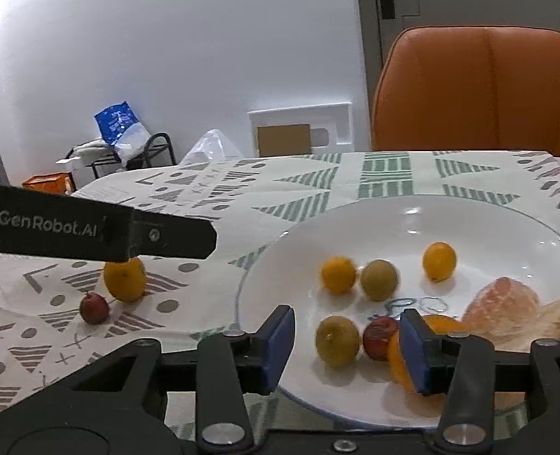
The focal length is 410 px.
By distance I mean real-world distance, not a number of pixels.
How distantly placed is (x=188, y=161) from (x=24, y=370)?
1.595 meters

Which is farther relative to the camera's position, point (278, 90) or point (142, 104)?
point (142, 104)

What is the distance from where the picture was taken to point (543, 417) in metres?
0.052

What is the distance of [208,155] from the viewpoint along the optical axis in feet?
5.771

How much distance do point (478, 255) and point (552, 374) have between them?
0.705ft

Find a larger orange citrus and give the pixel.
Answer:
(438, 326)

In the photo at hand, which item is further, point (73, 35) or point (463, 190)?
point (73, 35)

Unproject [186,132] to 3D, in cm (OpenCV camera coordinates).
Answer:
(-47.5, -46.8, 198.0)

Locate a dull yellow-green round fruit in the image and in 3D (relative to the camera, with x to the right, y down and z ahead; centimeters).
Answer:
[378, 279], at (6.2, 3.3, 25.1)

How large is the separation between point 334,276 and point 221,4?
5.686ft

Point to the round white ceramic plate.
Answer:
(542,234)

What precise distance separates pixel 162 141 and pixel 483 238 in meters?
1.961

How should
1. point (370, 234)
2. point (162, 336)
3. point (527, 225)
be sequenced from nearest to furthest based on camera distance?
point (527, 225)
point (162, 336)
point (370, 234)

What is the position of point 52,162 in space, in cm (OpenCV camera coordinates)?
(-150.7, -40.2, 237.0)

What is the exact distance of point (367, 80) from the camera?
5.269 feet

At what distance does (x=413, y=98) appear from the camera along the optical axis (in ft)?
2.143

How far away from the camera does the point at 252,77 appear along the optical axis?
175.5cm

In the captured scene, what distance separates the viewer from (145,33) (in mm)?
1795

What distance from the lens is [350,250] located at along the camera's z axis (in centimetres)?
29.5

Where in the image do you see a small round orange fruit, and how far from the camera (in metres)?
(339, 274), 0.256 metres

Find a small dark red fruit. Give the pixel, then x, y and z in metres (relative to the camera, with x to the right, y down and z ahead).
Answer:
(378, 336), at (0.051, 0.058, 0.206)

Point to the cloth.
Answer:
(86,377)

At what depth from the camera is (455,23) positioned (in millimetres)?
1369
